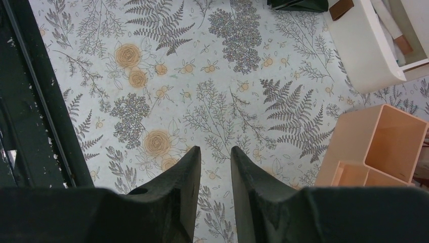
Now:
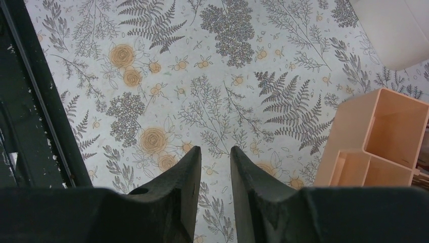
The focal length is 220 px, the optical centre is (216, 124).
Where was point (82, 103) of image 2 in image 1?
[85, 102]
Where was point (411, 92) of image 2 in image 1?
[407, 106]
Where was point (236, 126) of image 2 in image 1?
[240, 132]
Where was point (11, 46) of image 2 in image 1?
[12, 39]
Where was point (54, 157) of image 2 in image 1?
[55, 156]
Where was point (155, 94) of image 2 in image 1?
[160, 97]
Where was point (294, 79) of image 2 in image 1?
[298, 88]
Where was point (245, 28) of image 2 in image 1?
[253, 34]
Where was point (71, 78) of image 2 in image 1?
[74, 76]
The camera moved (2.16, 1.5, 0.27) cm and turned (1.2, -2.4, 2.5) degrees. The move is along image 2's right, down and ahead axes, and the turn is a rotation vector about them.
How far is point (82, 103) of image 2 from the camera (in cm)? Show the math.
Match in image 1: (85, 102)
Lens distortion: small
Without the rotation = (85, 102) rotated by (-1.2, 2.4, -2.5) degrees = (97, 112)
Parallax in x = 97 - 82 = 15 px
Pixels from centre = 97 - 216 = -119 px
Depth = (focal length · move right - pixels from centre · move ahead) / parallax = (220 · 2.16 - (-119) · 0.27) / 15 = (475.2 - (-32.13)) / 15 = 507.33 / 15 = 33.8 cm
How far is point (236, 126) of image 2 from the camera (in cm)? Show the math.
Match in image 1: (240, 132)
Lens distortion: small
Without the rotation = (240, 132) rotated by (-1.2, 2.4, -2.5) degrees = (250, 135)
Parallax in x = 250 - 236 = 14 px
Pixels from centre = 250 - 216 = 34 px
Depth = (focal length · move right - pixels from centre · move ahead) / parallax = (220 · 2.16 - 34 · 0.27) / 14 = (475.2 - 9.18) / 14 = 466.02 / 14 = 33.3 cm
